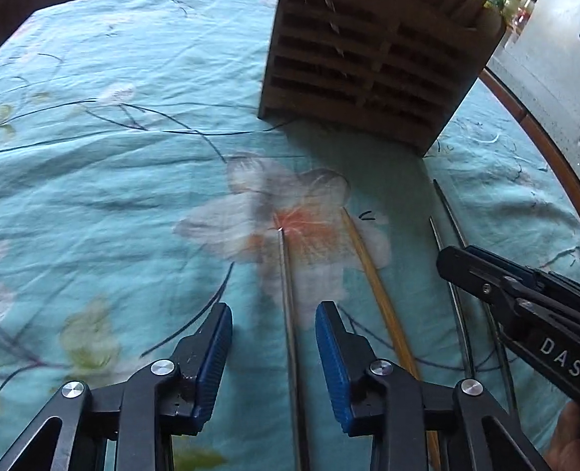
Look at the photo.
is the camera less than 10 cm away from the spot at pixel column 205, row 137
no
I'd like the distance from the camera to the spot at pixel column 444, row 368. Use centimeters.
That's 14 cm.
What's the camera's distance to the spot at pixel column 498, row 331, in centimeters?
Roughly 16 cm.
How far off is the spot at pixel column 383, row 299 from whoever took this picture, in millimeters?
It's roughly 152 mm from the lens.
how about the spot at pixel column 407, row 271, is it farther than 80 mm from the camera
yes
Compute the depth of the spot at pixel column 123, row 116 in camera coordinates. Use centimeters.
The depth is 18 cm.
